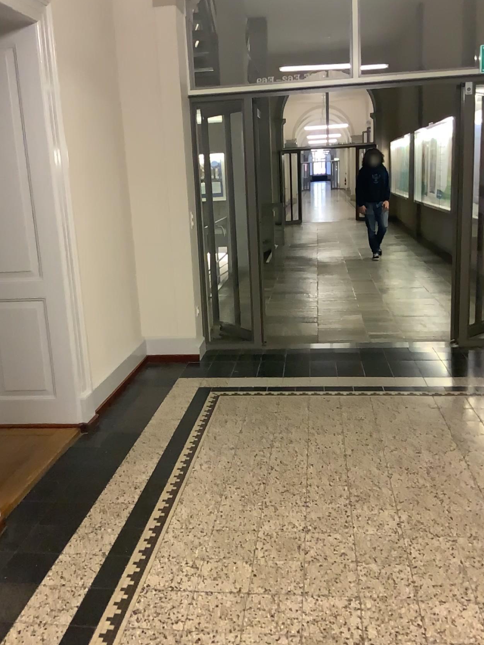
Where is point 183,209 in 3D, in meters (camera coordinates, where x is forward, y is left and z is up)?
(4.89, 0.47, 0.91)

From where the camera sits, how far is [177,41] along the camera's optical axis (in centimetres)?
458

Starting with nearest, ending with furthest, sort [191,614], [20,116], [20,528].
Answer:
[191,614] → [20,528] → [20,116]

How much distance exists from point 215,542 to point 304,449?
95 cm

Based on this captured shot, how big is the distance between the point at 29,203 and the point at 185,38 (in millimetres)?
2054

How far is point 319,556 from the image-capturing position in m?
2.48

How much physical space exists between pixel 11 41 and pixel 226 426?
8.21ft

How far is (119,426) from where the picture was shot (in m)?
3.82

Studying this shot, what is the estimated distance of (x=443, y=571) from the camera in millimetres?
2371

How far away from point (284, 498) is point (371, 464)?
56 centimetres

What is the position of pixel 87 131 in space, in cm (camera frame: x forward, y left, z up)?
(399, 102, 126)

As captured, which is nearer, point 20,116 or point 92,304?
point 20,116

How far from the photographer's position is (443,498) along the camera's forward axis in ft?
9.38

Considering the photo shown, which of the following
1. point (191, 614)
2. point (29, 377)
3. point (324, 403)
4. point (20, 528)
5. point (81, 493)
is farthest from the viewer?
point (324, 403)

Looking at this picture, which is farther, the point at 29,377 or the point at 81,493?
the point at 29,377

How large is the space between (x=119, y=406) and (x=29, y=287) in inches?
40.8

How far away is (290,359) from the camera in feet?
16.1

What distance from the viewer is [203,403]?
4152mm

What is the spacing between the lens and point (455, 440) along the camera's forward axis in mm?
3431

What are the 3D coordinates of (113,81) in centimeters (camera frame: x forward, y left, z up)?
(459, 98, 183)

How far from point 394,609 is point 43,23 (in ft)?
10.7

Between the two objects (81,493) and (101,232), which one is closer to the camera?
(81,493)

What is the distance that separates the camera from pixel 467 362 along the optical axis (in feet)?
15.2
